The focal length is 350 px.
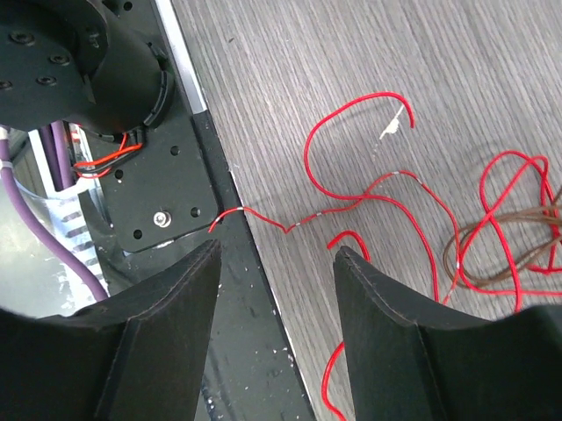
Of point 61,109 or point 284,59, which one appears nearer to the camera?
point 61,109

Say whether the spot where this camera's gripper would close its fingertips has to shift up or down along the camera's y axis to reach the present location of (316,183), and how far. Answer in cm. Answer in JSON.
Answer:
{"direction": "up", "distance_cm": 3.2}

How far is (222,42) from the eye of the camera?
0.710ft

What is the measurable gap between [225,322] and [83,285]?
99mm

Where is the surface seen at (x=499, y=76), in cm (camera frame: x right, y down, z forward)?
(12.0, -7.4, 18.8)

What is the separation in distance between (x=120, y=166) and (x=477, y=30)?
8.87 inches

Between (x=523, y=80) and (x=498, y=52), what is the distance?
0.021m

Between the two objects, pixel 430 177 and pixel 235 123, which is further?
pixel 235 123

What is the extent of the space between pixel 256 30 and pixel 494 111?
0.147 metres

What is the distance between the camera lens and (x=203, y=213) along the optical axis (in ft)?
0.679

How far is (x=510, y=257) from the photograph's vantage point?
0.183m

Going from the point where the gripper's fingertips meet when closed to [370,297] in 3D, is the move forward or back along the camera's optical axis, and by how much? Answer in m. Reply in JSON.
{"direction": "back", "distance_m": 0.058}

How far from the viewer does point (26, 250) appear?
0.236 metres

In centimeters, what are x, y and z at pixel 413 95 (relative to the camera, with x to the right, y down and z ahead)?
(7.5, -6.6, 19.6)

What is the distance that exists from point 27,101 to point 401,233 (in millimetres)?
186

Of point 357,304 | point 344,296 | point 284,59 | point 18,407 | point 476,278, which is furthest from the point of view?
point 284,59

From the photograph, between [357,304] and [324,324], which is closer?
[357,304]

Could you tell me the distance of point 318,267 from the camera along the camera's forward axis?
202 millimetres

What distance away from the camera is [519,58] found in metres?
0.187

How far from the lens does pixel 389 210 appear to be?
7.73 inches

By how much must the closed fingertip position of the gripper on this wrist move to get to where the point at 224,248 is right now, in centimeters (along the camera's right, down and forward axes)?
(-3.3, 0.6, 6.3)

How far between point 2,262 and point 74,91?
0.177 m

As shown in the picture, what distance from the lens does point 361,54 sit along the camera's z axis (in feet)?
0.661

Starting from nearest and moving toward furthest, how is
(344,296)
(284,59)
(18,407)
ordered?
(18,407), (344,296), (284,59)

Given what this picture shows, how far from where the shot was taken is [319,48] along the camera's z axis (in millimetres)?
206

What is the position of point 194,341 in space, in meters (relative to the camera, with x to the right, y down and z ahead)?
(-0.028, 0.042, 0.110)

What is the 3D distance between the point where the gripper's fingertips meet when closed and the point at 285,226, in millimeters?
58
